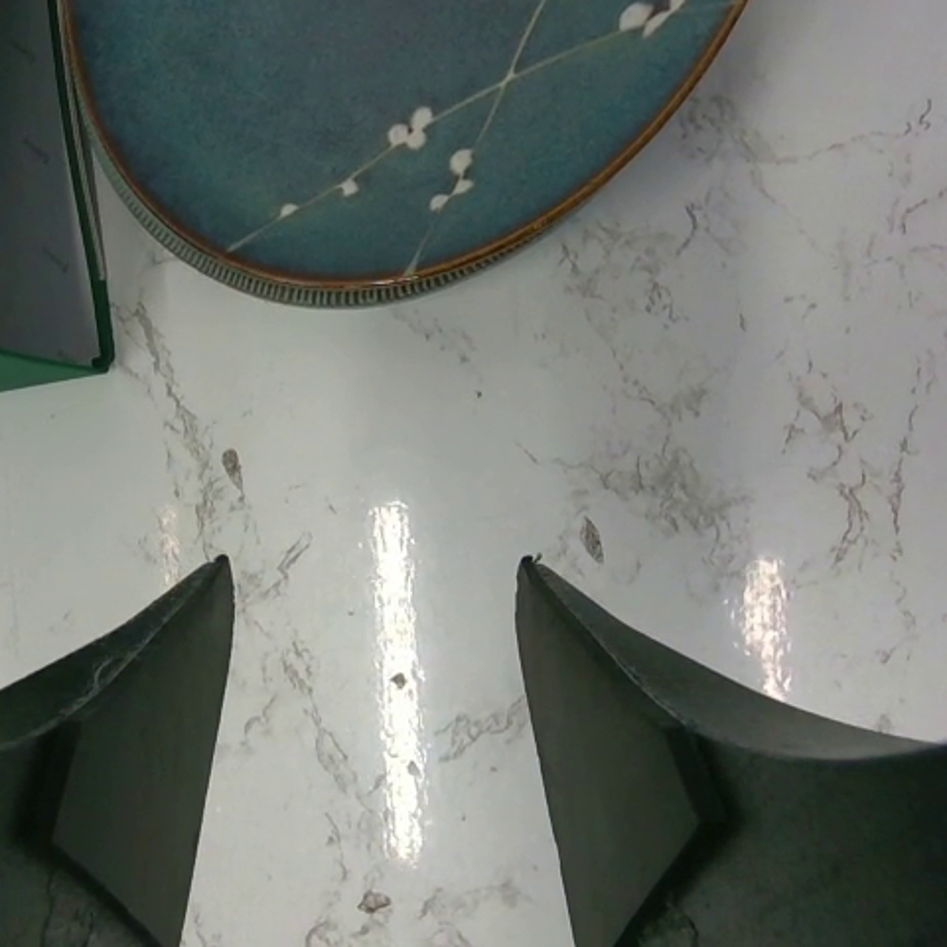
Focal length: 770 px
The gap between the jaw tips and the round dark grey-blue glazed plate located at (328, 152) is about 15 cm.
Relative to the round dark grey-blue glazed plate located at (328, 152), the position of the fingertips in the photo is lower.
